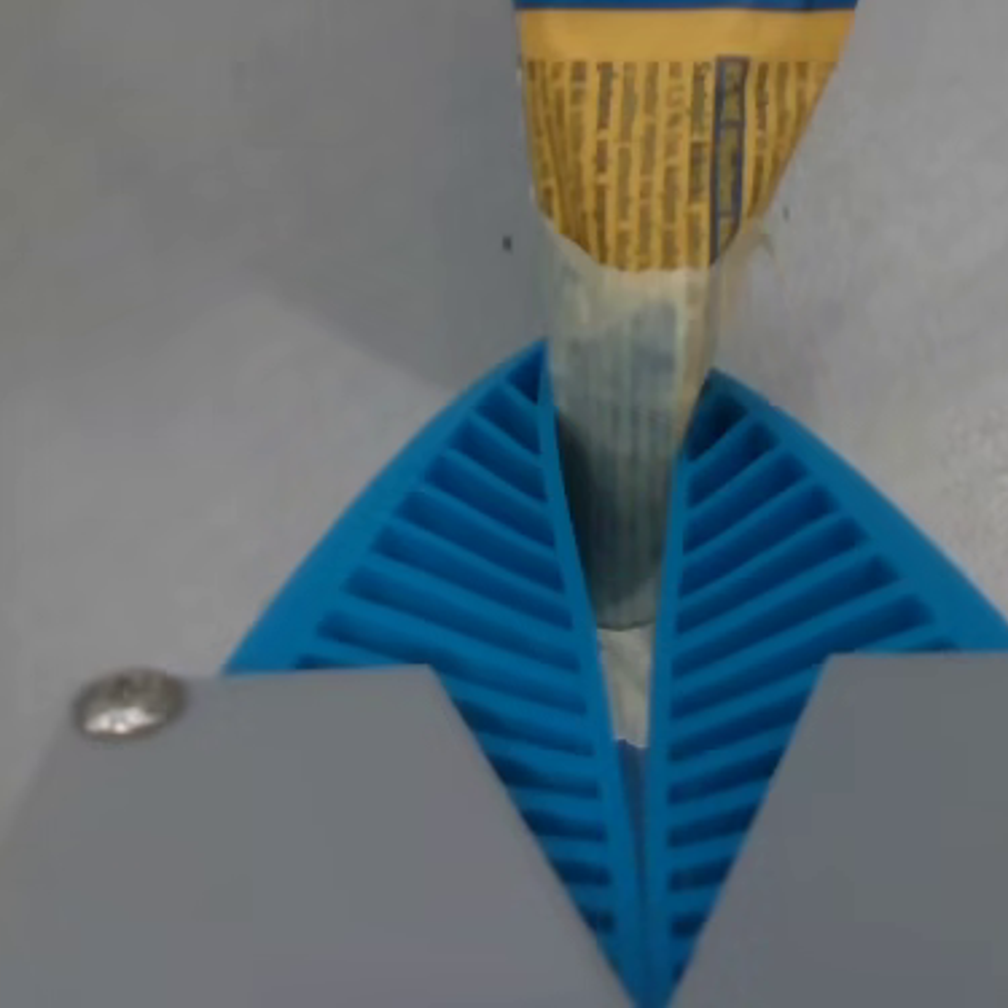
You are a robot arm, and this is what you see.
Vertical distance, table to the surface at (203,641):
0 millimetres
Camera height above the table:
200 millimetres
